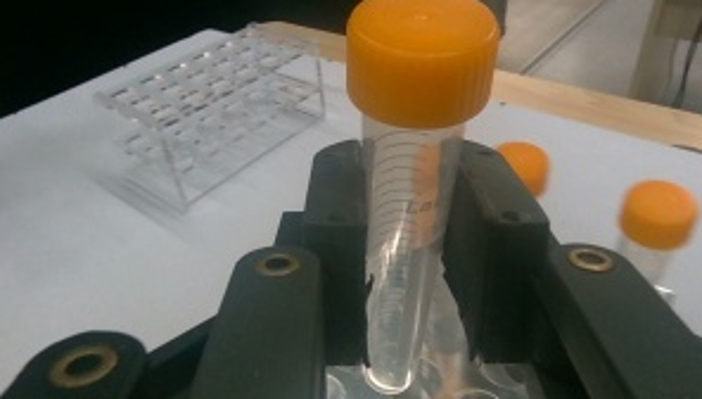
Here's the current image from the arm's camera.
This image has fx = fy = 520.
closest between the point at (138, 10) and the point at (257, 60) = point at (257, 60)
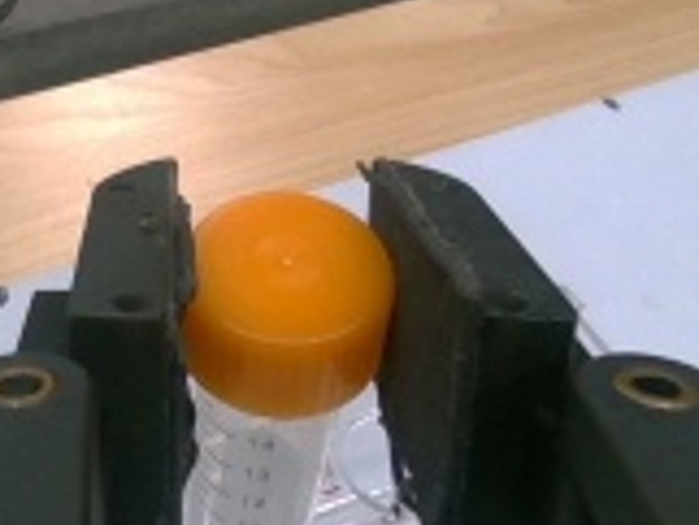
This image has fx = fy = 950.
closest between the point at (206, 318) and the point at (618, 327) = point at (206, 318)
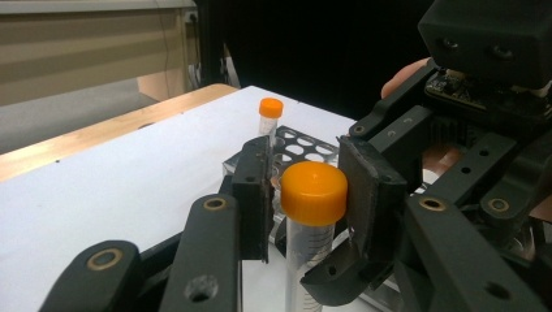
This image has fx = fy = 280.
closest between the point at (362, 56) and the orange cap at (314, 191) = orange cap at (314, 191)
